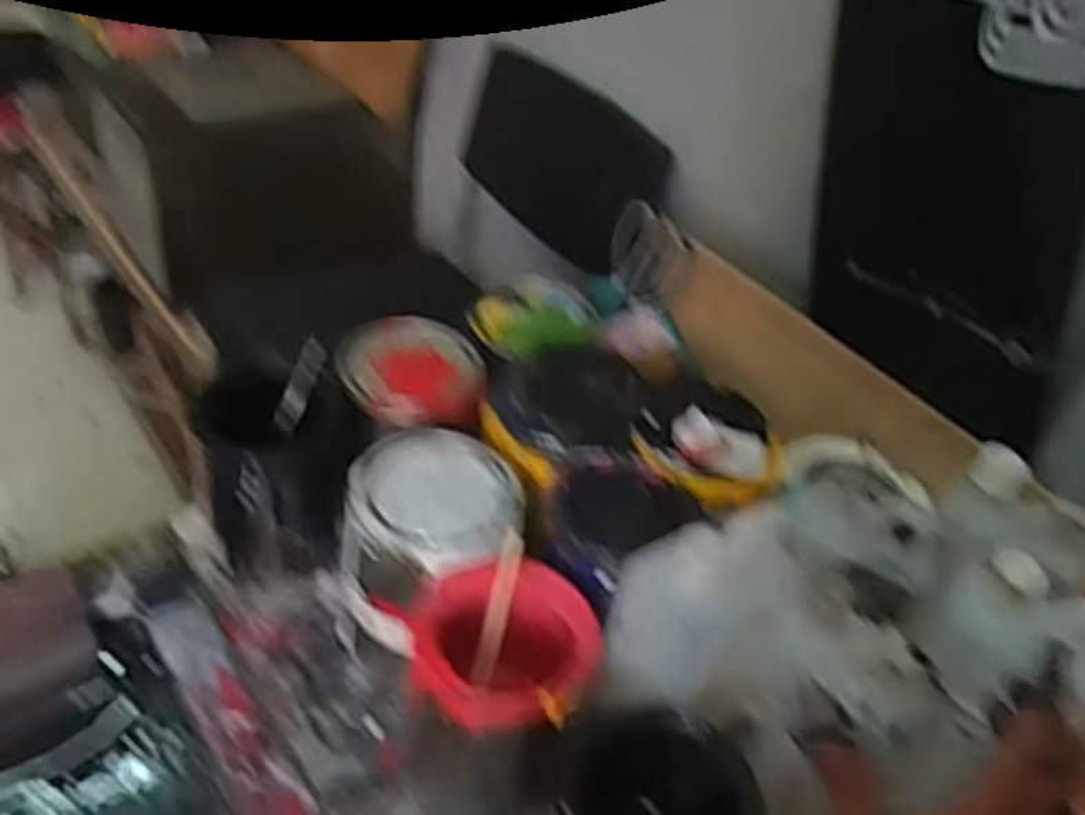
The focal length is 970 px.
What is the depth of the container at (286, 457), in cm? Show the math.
Opposite edges: (308, 339), (308, 573)
True span: about 17.3 cm
Apparent span = 573 - 339 = 234 px
Distance from the camera = focal length * true span / apparent span = 970 * 17.3 / 234 = 71.7 cm
